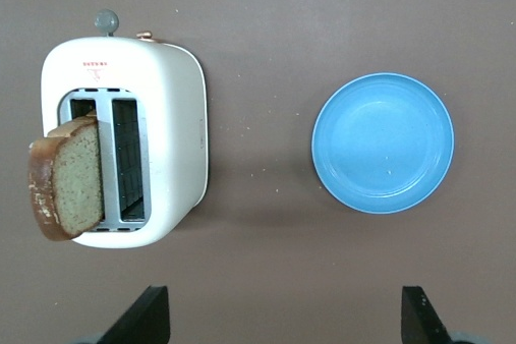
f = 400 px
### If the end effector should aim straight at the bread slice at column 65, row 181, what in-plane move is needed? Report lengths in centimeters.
Left 21.0cm, up 1.3cm.

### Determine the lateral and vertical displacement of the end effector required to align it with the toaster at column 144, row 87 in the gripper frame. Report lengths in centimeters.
Left 15.8cm, up 10.0cm.

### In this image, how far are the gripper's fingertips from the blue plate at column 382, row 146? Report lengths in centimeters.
42.1cm.

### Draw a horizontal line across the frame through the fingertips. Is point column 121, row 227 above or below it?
Above.

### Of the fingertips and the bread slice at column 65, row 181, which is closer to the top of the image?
The bread slice at column 65, row 181.

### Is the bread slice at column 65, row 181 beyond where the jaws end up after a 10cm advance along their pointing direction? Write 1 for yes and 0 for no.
1

